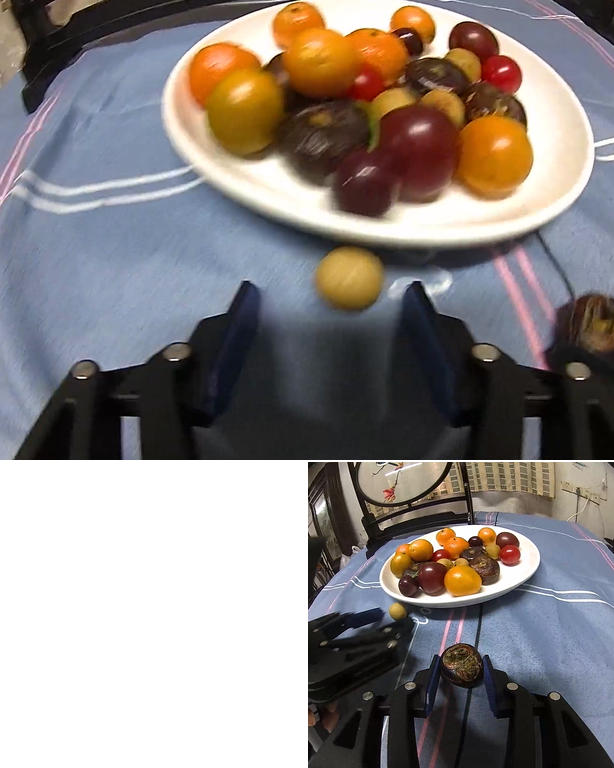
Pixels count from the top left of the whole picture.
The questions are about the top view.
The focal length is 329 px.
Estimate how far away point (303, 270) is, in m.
0.129
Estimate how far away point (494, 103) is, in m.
0.149
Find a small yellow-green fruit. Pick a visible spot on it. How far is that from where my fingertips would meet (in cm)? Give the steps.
Where the fingertips would meet: at (329, 293), depth ≈ 13.1 cm
Small yellow-green fruit: at (349, 278), depth ≈ 10.8 cm
Ahead = object depth - fingertip depth = 10.8 - 13.1 = -2.3 cm
Right of the fingertips ≈ 0.6 cm
Down from the fingertips ≈ -1.1 cm
Distance = √(ahead² + right² + down²) = √((-2.3)² + 0.6² + (-1.1)²) = 2.6 cm
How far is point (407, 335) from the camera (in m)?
0.112
